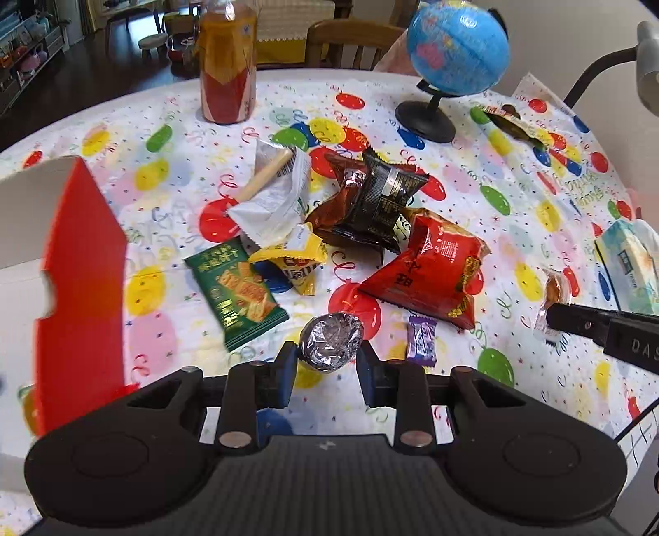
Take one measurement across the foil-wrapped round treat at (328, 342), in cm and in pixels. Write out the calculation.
Real span ≈ 3.1 cm
Opposite edges: (316, 370), (342, 312)
Span in the image = √((342 − 316)² + (370 − 312)²) = 64 px
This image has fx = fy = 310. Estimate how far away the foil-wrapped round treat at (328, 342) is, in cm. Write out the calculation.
Distance from the camera = focal length × real span ÷ span in the image = 310 × 3.1 ÷ 64 = 15.0 cm
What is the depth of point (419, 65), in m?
0.308
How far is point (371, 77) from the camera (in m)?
0.456
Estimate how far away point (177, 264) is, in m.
0.243
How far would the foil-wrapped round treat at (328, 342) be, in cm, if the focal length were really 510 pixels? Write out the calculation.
Distance from the camera = focal length × real span ÷ span in the image = 510 × 3.1 ÷ 64 = 24.7 cm
